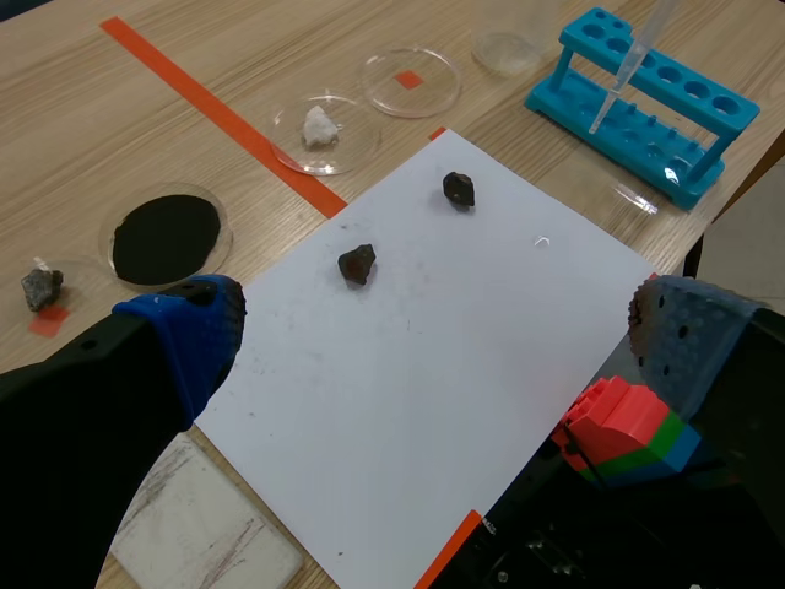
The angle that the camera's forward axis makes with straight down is 29°.
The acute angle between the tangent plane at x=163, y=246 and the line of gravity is 89°.
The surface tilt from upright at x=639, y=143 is 88°.
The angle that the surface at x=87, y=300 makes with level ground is 1°.
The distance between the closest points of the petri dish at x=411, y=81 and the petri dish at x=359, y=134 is 1.1cm.
